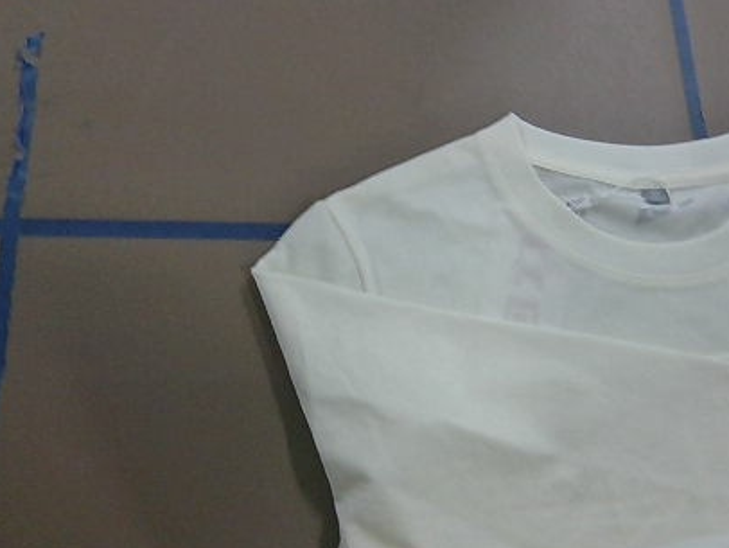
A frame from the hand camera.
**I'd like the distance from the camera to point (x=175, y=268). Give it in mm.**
456 millimetres

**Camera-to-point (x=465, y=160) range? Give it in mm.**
485 millimetres

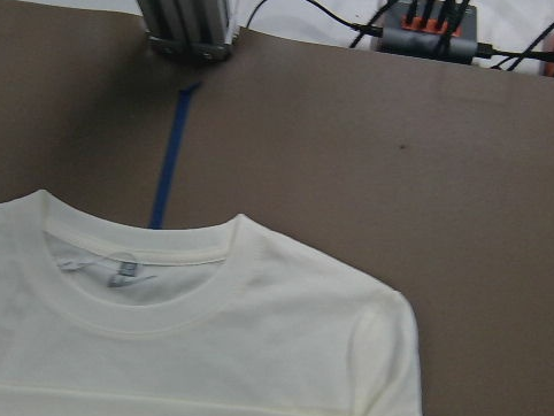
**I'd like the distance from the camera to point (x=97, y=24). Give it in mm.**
456 millimetres

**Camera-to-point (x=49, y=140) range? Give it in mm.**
437 millimetres

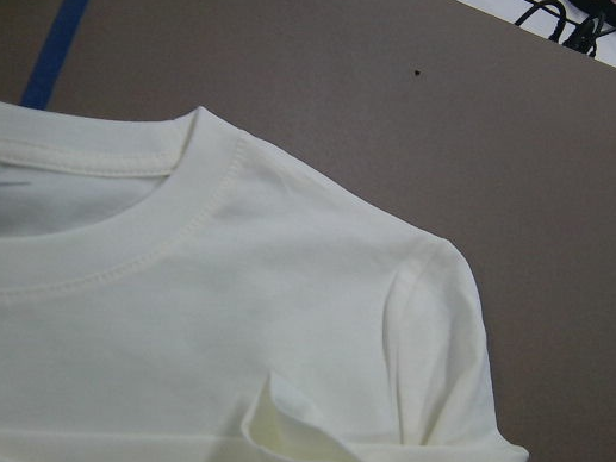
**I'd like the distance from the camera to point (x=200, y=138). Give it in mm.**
257 millimetres

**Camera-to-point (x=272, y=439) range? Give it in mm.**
212 millimetres

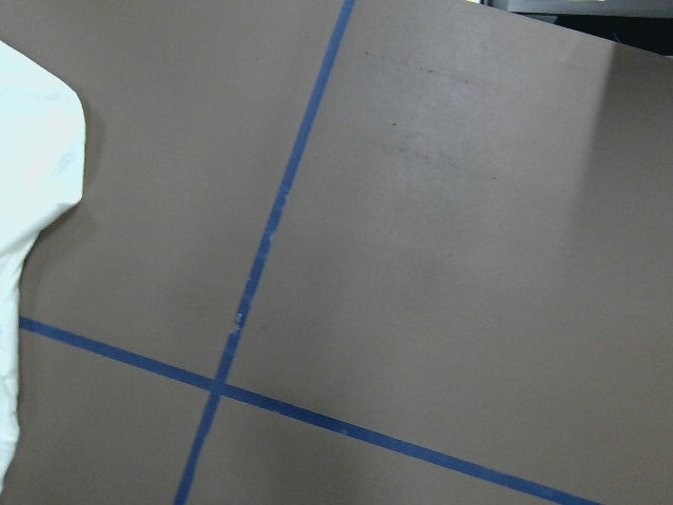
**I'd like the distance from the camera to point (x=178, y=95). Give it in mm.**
444 millimetres

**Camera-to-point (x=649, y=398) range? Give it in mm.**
401 millimetres

